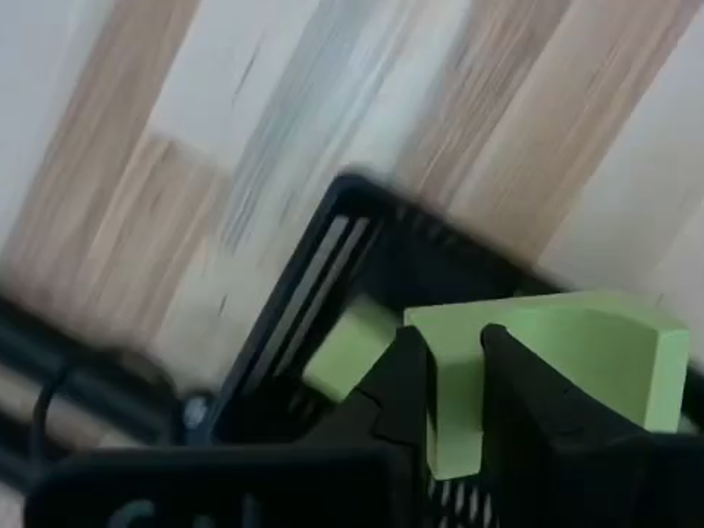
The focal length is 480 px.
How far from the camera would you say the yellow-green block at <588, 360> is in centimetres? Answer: 13
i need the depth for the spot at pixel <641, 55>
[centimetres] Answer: 18
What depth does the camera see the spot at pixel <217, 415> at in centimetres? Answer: 17
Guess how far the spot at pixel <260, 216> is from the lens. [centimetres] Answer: 21
